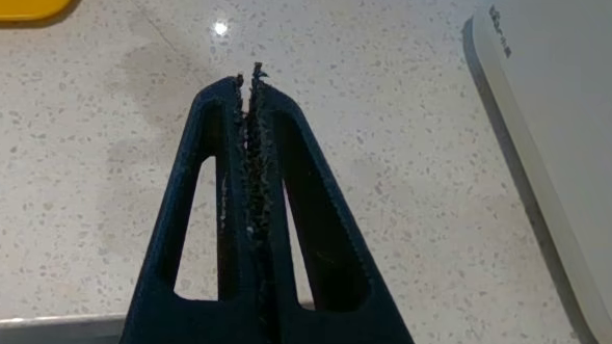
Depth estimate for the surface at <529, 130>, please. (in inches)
15.0
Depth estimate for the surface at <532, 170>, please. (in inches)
15.0
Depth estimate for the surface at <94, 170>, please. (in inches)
13.3
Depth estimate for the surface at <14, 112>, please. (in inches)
13.4
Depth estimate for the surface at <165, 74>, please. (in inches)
14.5
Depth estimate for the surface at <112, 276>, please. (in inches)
12.6
